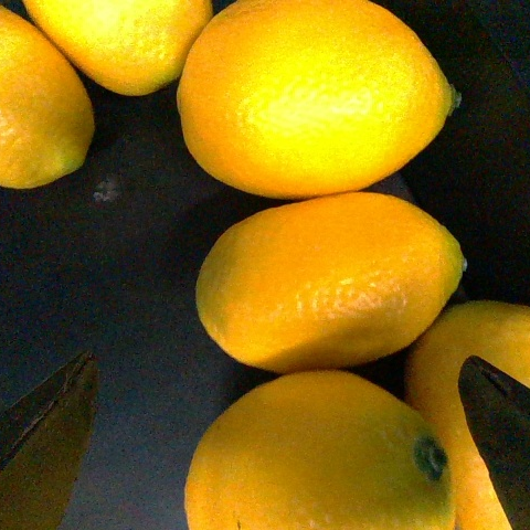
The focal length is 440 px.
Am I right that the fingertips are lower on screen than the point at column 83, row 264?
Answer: yes
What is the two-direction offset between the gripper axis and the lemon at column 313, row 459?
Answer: right by 0.3 inches / down by 0.6 inches
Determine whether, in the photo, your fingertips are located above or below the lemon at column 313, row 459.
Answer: above
